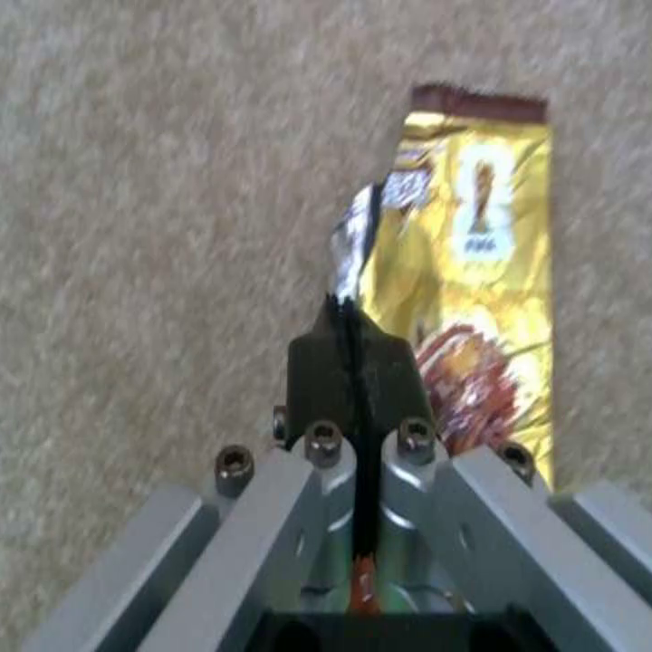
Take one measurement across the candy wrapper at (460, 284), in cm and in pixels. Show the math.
Real size ≈ 6.9 cm
Edge pixels: (334, 286), (550, 284)
Size in the image = sqrt((550 - 334)^2 + (286 - 284)^2) = 216 px
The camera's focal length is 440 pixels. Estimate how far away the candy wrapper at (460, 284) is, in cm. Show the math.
Depth = focal length * real size / size in the image = 440 * 6.9 / 216 = 14.1 cm
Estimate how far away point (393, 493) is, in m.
0.09
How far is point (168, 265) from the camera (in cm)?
15.9
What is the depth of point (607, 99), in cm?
18.5
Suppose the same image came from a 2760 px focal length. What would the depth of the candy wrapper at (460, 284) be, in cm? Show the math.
Depth = focal length * real size / size in the image = 2760 * 6.9 / 216 = 88.2 cm
